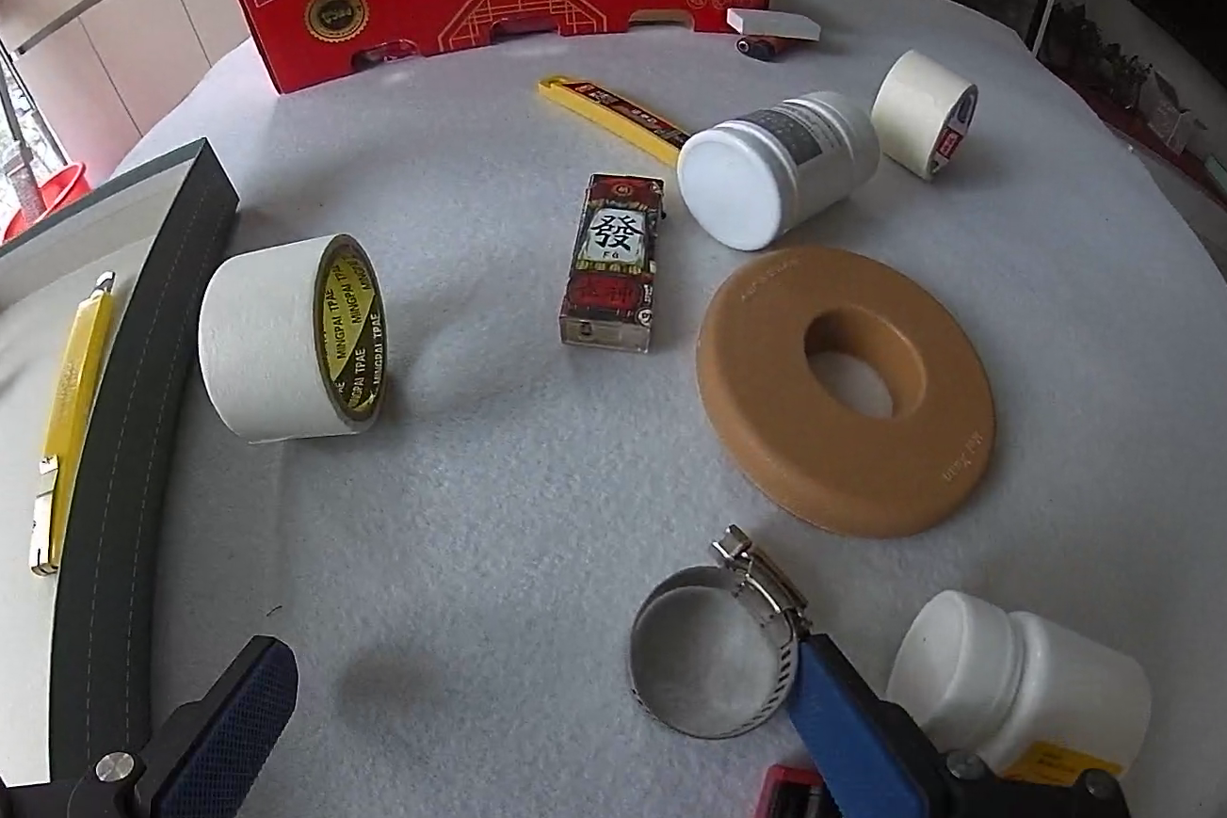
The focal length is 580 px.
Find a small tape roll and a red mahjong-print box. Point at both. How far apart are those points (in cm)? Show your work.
Small tape roll: at (925, 112), depth ~ 14.8 cm
Red mahjong-print box: at (614, 264), depth ~ 15.0 cm
Gap across the image ~ 14.8 cm
Depth gap = 15.0 - 14.8 = 0.2 cm
Total distance = sqrt(gap across the image**2 + depth gap**2) = sqrt(14.8**2 + 0.2**2) = 14.8 cm
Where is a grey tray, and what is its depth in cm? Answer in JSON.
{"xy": [147, 362], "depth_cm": 13.8}
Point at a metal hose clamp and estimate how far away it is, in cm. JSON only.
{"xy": [716, 649], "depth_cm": 11.4}
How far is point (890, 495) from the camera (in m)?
0.109
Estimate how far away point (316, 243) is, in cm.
11.4
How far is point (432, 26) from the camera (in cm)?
23.8
